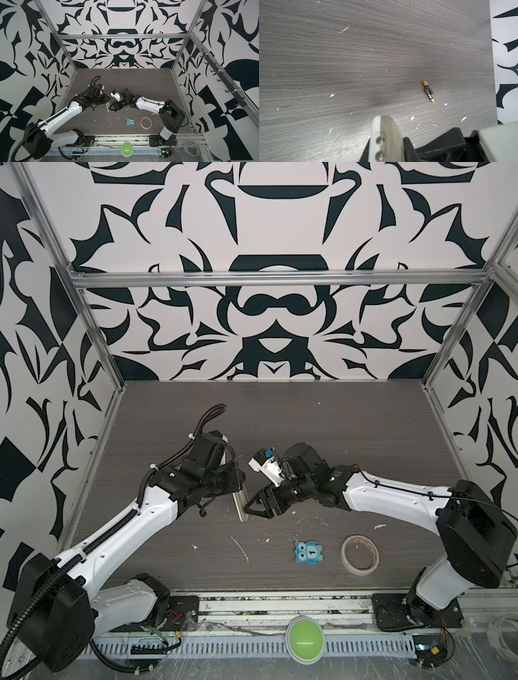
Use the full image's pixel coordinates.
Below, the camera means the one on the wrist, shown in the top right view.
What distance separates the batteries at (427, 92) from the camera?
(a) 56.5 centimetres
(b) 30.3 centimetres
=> b
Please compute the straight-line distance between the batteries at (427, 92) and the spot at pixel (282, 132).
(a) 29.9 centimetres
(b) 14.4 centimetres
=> a
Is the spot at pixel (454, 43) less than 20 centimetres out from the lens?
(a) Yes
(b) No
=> b
